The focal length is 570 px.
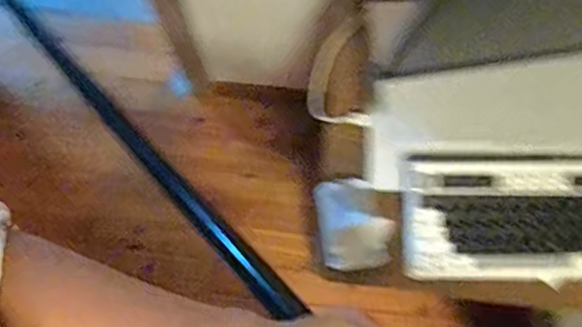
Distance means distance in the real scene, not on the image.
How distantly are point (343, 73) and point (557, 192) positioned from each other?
30.8 cm

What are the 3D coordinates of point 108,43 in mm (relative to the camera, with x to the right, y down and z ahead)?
(-510, -334, 1577)

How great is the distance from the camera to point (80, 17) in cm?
154.7

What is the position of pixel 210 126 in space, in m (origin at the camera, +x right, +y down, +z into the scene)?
(-0.220, -0.100, 1.535)

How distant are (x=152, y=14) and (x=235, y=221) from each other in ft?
1.99

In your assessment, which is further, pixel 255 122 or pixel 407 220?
pixel 255 122

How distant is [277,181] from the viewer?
5.025ft

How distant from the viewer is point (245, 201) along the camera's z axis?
155.4cm

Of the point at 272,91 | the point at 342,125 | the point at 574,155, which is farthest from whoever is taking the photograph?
the point at 272,91

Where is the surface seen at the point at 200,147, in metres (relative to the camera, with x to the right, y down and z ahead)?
(-0.248, -0.045, 1.545)

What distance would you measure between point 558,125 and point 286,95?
88.1 cm

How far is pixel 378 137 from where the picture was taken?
726 millimetres

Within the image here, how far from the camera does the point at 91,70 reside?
1.61m

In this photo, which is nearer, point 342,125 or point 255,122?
point 342,125

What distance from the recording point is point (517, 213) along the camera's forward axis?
68.5cm

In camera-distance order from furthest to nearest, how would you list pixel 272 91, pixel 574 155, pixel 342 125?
pixel 272 91 → pixel 342 125 → pixel 574 155

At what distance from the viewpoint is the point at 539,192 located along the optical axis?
686mm

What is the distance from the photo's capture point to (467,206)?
0.69m

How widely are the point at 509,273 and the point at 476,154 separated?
157mm

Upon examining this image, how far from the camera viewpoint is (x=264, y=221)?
5.062 ft

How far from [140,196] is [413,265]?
108.7 centimetres

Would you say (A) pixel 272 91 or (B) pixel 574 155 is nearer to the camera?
(B) pixel 574 155

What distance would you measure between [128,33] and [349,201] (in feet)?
3.51
